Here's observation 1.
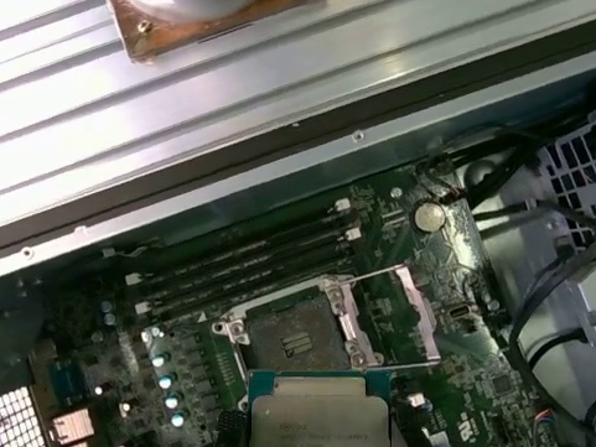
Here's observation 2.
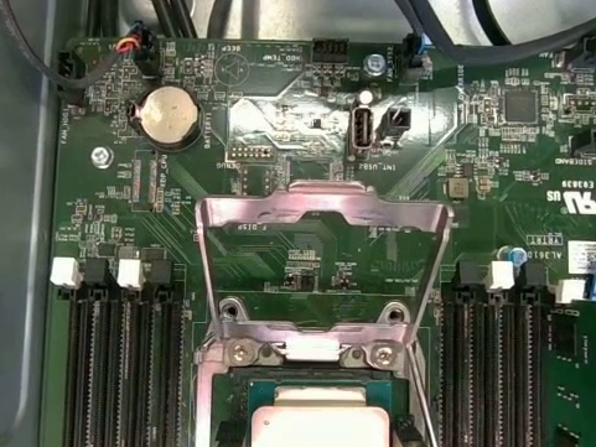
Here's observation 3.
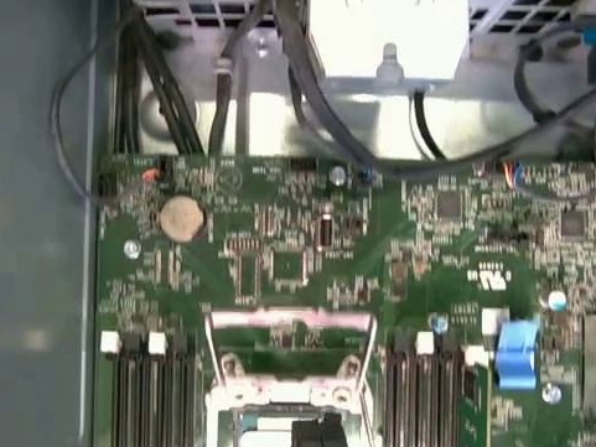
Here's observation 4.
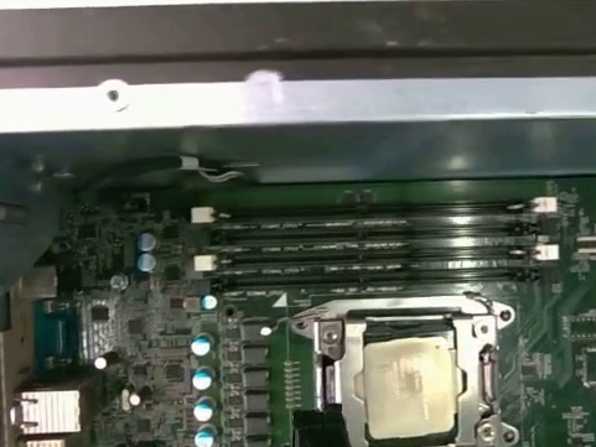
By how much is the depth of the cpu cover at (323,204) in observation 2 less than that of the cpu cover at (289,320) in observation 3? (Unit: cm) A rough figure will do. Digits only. 11
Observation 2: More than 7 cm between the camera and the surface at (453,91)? Yes.
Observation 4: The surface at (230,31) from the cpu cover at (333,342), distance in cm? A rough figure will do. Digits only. 17
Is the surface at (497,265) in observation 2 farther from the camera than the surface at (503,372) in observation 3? No.
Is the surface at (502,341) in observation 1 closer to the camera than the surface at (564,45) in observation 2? No.
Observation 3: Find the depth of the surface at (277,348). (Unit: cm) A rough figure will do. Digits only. 22
